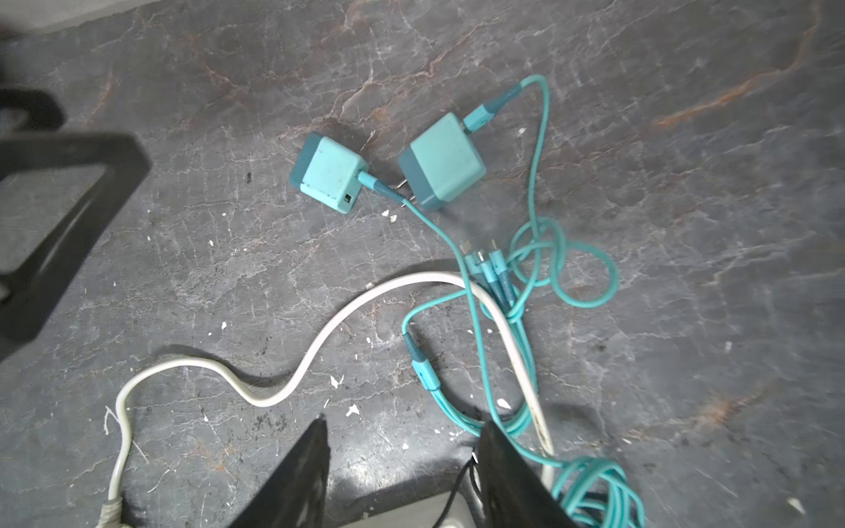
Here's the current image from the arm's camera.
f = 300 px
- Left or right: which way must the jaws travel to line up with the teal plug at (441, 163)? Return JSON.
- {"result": "right"}
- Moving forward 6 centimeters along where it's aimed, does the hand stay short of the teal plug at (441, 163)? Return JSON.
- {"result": true}
